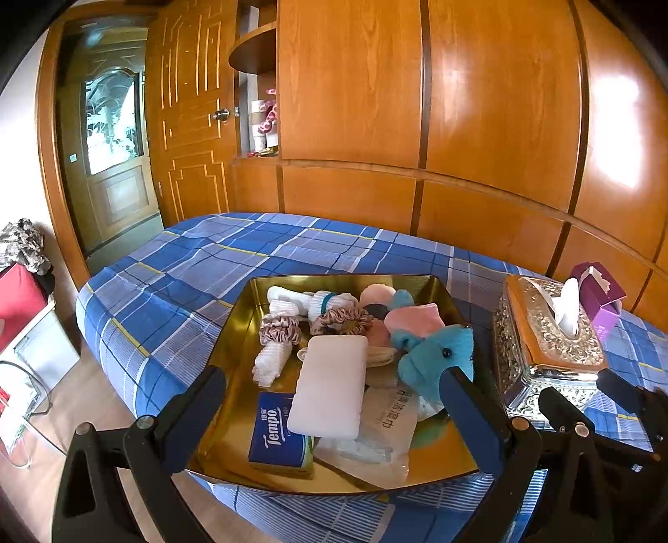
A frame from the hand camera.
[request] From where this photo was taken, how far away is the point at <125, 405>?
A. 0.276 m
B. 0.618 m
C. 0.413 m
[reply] A. 0.276 m
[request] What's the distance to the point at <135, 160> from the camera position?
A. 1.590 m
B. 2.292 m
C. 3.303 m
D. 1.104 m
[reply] B. 2.292 m
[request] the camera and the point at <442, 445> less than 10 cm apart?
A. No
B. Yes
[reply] A. No
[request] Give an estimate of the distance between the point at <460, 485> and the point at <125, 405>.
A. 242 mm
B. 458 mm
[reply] B. 458 mm
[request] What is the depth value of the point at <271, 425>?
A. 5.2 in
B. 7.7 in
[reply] B. 7.7 in
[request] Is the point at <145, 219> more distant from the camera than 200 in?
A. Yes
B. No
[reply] B. No
